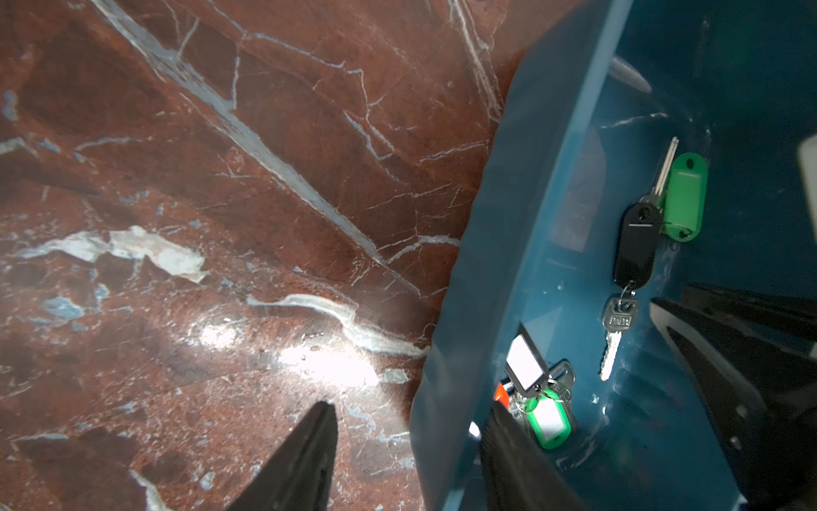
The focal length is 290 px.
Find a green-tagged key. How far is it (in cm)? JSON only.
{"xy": [685, 196], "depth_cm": 16.6}
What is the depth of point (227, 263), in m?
0.12
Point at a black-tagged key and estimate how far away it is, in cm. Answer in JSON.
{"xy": [642, 220], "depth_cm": 16.3}
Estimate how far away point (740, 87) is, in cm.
14.2
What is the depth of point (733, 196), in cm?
15.7
